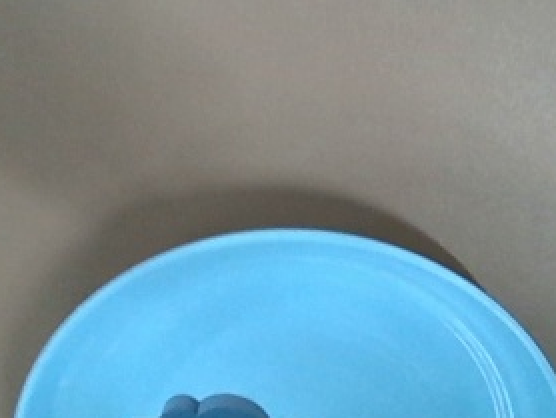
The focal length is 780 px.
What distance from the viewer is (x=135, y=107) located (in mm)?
253

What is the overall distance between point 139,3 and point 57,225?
8.2 centimetres

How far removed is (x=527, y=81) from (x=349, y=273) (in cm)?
8.5

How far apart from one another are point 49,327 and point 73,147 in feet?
0.227

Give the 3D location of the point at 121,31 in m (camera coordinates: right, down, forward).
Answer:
(-0.050, -0.057, 0.245)

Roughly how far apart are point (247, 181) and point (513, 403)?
0.396 ft

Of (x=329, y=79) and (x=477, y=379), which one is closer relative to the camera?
(x=329, y=79)

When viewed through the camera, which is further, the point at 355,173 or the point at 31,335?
the point at 31,335

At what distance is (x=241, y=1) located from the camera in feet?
0.791

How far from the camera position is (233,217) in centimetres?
26.4

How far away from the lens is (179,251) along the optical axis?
0.788ft

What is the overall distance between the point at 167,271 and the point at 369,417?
0.307ft

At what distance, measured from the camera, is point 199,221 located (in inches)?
10.45

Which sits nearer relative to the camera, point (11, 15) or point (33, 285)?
point (11, 15)

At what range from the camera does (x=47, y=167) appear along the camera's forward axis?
26.1 cm

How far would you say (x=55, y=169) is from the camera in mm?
261

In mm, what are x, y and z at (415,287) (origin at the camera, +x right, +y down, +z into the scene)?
(45, 26, 259)

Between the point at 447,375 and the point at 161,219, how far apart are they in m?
0.114

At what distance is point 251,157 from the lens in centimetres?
25.7

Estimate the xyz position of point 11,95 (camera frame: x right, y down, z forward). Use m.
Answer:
(-0.088, -0.038, 0.253)

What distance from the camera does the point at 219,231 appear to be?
0.266 metres
